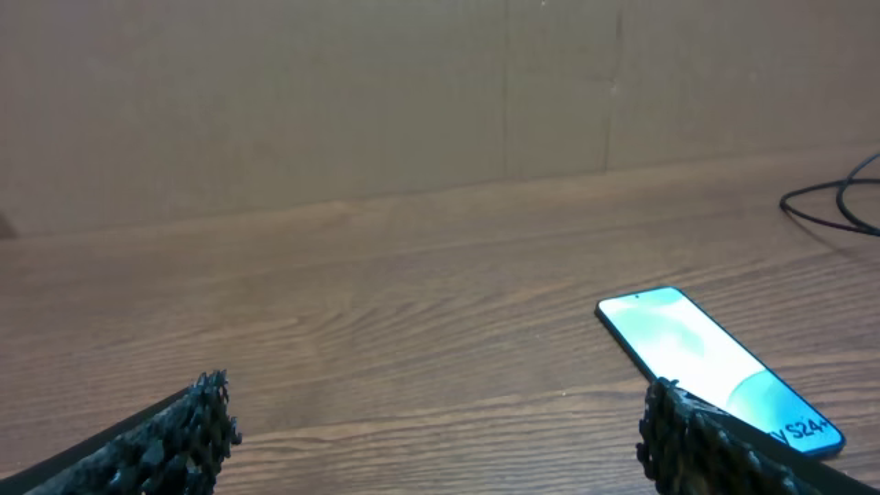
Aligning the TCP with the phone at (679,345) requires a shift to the right.
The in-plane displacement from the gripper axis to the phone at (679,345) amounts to 6.8 in right and 5.1 in down.
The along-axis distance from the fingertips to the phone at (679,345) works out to 7.3 in.
